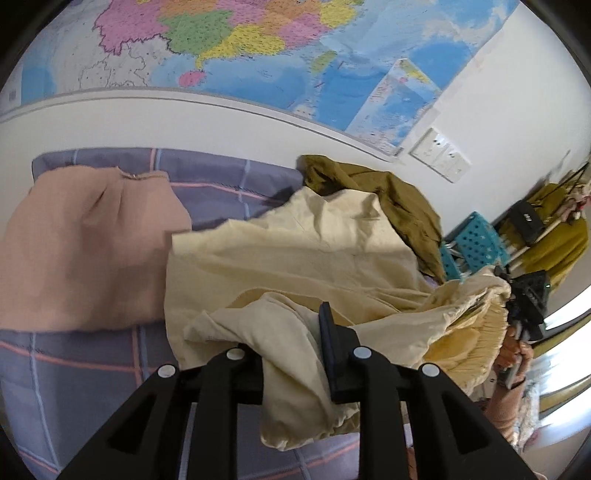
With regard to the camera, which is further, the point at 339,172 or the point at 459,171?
the point at 459,171

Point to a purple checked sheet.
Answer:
[74, 377]

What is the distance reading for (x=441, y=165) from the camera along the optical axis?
46.7 centimetres

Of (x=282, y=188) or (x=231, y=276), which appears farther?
(x=282, y=188)

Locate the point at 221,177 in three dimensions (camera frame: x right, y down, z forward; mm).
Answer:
(-132, -136, 369)

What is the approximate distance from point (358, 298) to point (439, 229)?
1.535 feet

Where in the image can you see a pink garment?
(85, 251)

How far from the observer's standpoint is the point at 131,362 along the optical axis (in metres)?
0.190

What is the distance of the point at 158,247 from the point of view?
22.8cm

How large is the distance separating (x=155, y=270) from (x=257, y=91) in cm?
27.9

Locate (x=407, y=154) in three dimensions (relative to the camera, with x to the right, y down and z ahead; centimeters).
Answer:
(25.1, -22.6, 43.2)

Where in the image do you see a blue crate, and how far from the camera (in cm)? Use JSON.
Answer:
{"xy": [477, 247], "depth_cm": 73.1}

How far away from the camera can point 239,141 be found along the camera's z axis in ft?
1.116

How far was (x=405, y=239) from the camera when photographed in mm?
447

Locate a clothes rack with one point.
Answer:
(547, 229)

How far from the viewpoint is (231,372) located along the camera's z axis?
70 millimetres

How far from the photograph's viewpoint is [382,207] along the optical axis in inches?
17.26

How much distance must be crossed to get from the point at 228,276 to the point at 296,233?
14.0 centimetres

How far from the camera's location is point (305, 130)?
1.140 ft

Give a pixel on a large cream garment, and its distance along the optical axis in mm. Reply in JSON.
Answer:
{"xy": [296, 251], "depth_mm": 329}

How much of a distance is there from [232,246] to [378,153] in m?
0.351
